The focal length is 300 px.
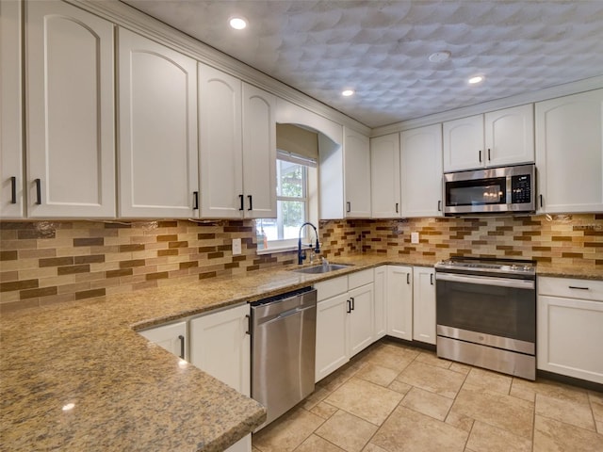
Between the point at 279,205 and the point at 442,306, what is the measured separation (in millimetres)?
1831

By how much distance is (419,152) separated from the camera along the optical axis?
3279 millimetres

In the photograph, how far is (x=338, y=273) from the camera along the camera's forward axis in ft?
8.10

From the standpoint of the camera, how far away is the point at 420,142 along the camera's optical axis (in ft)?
10.7

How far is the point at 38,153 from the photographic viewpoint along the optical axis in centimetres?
127

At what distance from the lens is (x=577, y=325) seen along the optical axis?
2314 mm

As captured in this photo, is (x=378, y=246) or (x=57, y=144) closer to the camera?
(x=57, y=144)

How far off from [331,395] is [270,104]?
2.26 metres

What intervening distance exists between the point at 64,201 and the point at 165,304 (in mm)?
660

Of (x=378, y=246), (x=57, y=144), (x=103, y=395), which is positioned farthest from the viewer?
(x=378, y=246)

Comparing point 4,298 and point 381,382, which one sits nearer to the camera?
point 4,298

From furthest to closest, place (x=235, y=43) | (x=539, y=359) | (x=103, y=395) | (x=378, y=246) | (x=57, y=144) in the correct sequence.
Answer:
(x=378, y=246) > (x=539, y=359) > (x=235, y=43) > (x=57, y=144) > (x=103, y=395)

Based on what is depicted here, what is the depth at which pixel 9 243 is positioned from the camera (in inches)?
55.5

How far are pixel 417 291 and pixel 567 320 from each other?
1130 mm

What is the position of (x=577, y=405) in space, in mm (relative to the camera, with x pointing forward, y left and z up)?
(2123, -1932, -1258)

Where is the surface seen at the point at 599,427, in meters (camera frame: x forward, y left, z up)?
(1.89, -1.86, -1.26)

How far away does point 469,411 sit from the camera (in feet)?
6.81

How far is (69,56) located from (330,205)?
2380mm

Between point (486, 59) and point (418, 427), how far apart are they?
8.18ft

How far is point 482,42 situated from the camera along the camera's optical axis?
6.21 ft

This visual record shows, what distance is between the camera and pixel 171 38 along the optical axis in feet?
5.64

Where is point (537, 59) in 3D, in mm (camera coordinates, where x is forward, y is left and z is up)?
(2100, -1636, 1153)
